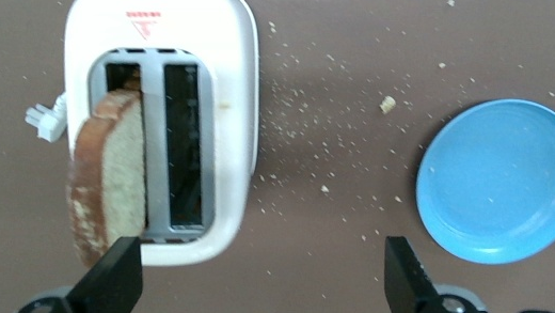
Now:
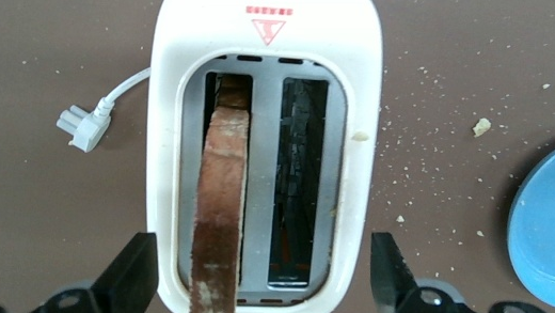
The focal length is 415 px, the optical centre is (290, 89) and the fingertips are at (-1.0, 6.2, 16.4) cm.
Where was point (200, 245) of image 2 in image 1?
[73, 175]
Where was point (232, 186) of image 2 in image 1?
[98, 136]
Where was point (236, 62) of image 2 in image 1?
[126, 54]
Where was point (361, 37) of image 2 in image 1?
[218, 30]
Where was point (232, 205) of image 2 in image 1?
[95, 148]
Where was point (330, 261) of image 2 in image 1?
[214, 205]
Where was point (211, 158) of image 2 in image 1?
[92, 120]
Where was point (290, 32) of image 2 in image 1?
[161, 29]
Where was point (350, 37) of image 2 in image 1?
[209, 30]
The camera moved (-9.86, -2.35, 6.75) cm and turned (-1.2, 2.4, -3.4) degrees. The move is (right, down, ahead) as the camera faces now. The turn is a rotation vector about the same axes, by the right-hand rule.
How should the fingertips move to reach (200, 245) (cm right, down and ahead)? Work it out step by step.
In image 1: (73, 175)
Lens distortion: small
Corrected for the turn = (73, 175) rotated by (1.2, -2.4, 3.4) degrees = (47, 154)
Shift in x = 47 - 200 = -153 px
Pixels from centre = 47 - 290 = -243 px
Depth = (focal length * move right - pixels from centre * move ahead) / shift = (415 * (-9.86) - (-243) * 6.75) / (-153) = (-4091.9 - (-1640.25)) / (-153) = -2451.65 / (-153) = 16.0 cm
Right of the camera = (x - centre x) * depth / focal length = (200 - 290) * 16.0 / 415 = -3.5 cm
Down from the camera = (y - centre y) * depth / focal length = (245 - 89) * 16.0 / 415 = 6.0 cm
Offset = (right, down, depth) - fingertips = (-3.5, 6.0, 16.0) - (-1.0, 6.2, 16.4) = (-2.5, -0.2, -0.4) cm
Between the fingers? maybe
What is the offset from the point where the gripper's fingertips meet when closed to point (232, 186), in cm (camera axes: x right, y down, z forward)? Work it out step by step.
In image 1: (98, 136)
Lens distortion: small
Corrected for the turn = (98, 136) rotated by (1.2, -2.4, 3.4) degrees = (75, 116)
Shift in x = 75 - 232 = -157 px
Pixels from centre = 75 - 290 = -215 px
Depth = (focal length * move right - pixels from centre * move ahead) / shift = (415 * (-9.86) - (-215) * 6.75) / (-157) = (-4091.9 - (-1451.25)) / (-157) = -2640.65 / (-157) = 16.8 cm
Right of the camera = (x - centre x) * depth / focal length = (232 - 290) * 16.8 / 415 = -2.3 cm
Down from the camera = (y - centre y) * depth / focal length = (186 - 89) * 16.8 / 415 = 3.9 cm
Offset = (right, down, depth) - fingertips = (-2.3, 3.9, 16.8) - (-1.0, 6.2, 16.4) = (-1.3, -2.3, 0.4) cm
Between the fingers? no
